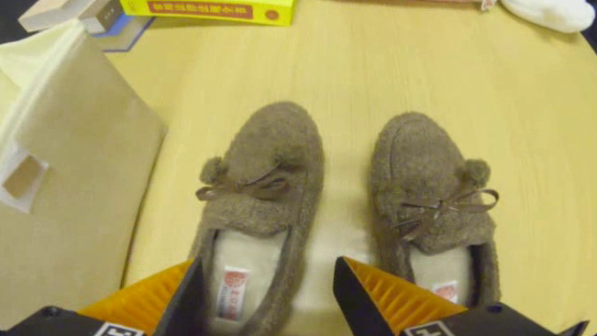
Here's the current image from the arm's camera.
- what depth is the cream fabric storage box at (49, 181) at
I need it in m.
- 0.134 meters.
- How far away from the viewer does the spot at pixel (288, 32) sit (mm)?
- 356 millimeters.
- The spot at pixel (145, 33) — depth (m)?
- 0.380 meters.
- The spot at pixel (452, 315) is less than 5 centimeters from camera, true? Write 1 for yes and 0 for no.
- 0
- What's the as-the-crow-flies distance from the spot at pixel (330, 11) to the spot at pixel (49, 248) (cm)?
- 45.8 centimeters.
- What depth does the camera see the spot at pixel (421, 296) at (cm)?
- 10.4 centimeters.
